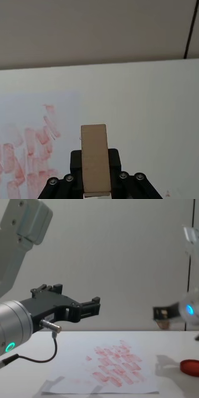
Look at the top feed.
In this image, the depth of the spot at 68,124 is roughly 31.7 cm.
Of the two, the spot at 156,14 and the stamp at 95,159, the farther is the spot at 156,14.
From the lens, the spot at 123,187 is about 14.9 cm away.
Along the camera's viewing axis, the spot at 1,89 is 36.8 cm out.
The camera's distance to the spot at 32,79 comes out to 37.7 cm.
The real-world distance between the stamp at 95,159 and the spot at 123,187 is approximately 2.6 cm.
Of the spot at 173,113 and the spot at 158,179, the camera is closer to the spot at 158,179.
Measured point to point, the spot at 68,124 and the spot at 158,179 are 13.1 cm apart.
